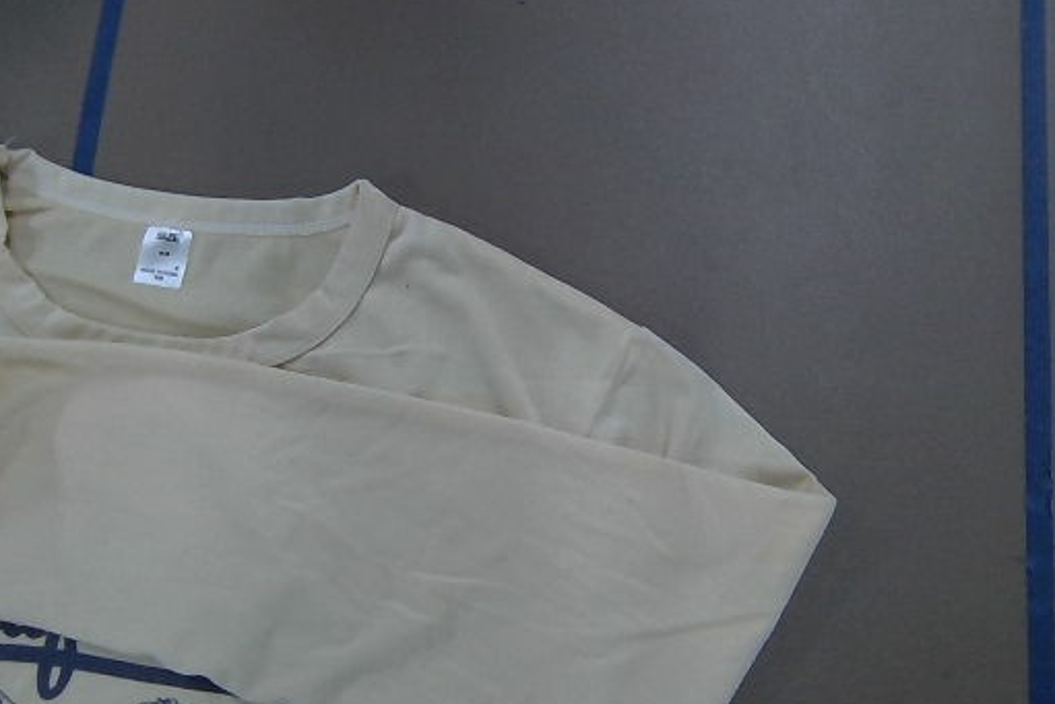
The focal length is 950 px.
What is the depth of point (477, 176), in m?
0.402
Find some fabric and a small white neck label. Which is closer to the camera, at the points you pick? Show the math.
Fabric: pixel (498, 546), depth: about 36.5 cm
Small white neck label: pixel (164, 254), depth: about 40.5 cm
Depths: 36.5 < 40.5
Closer: fabric
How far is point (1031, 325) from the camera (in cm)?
37.2
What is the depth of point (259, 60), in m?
0.421
